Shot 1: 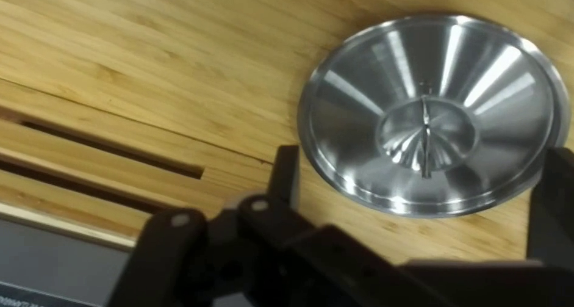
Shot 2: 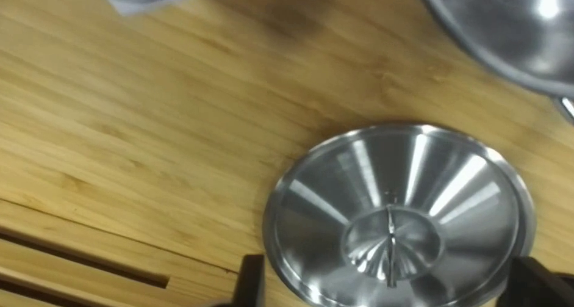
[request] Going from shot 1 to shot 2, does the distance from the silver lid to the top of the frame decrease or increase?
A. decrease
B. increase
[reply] B.
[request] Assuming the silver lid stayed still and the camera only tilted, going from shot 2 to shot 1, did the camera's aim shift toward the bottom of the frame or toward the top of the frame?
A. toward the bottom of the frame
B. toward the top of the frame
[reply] A.
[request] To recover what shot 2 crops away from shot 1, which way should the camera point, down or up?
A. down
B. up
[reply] A.
